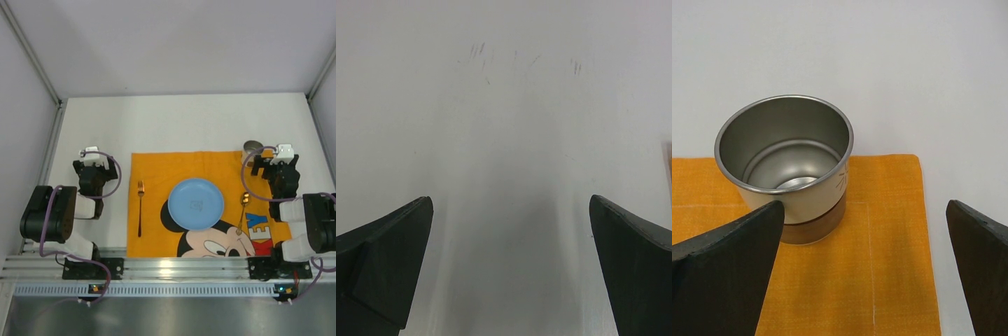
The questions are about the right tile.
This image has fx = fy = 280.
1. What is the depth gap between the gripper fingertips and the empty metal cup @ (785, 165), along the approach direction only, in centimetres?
5.2
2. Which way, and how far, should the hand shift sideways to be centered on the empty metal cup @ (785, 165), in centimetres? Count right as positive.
-6.0
